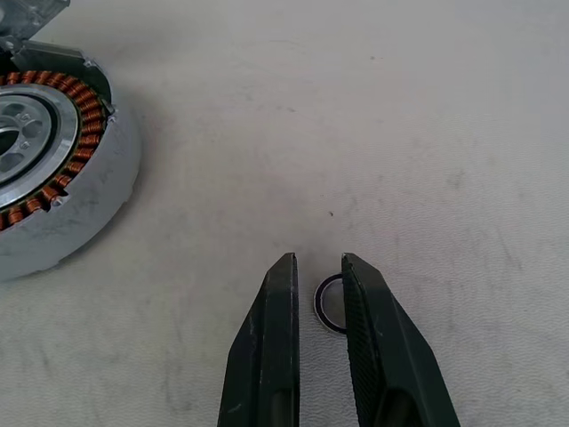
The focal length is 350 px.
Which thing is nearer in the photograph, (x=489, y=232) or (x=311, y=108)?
(x=489, y=232)

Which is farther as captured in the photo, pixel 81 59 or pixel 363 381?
pixel 81 59

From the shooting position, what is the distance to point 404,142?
14.1cm

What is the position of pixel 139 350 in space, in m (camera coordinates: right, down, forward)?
(-0.042, 0.042, 0.104)

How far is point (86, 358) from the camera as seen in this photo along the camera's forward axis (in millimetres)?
103

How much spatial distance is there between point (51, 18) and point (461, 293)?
6.86 inches

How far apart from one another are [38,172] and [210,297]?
0.225ft

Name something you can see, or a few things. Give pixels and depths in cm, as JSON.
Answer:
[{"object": "small metal washer", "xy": [332, 304], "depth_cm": 10.9}]

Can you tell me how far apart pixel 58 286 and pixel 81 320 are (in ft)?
0.05

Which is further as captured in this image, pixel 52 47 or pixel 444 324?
pixel 52 47

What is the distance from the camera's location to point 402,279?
0.369ft

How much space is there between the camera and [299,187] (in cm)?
13.2

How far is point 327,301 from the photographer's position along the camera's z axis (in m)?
0.11

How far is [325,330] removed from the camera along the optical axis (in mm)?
104

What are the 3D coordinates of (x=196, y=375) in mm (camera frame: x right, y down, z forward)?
(-24, 47, 100)

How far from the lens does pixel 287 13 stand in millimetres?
190

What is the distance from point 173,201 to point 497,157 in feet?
0.41

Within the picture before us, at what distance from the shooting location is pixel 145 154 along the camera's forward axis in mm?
143
